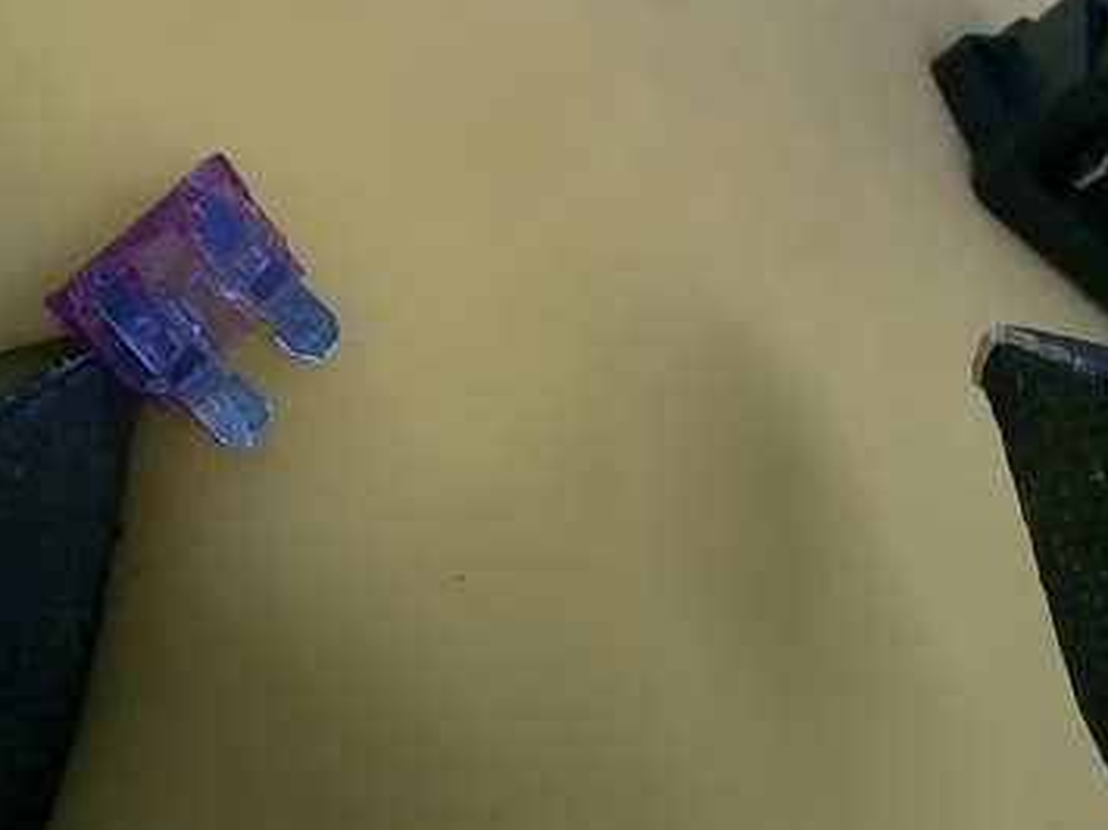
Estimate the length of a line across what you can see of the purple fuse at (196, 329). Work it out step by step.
Physical span ≈ 1.7 cm
Opposite edges: (130, 389), (288, 247)
Span in pixels = √((288 − 130)² + (389 − 247)²) = 212 px
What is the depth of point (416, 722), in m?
0.092
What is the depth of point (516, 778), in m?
0.093
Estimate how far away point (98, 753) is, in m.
0.081
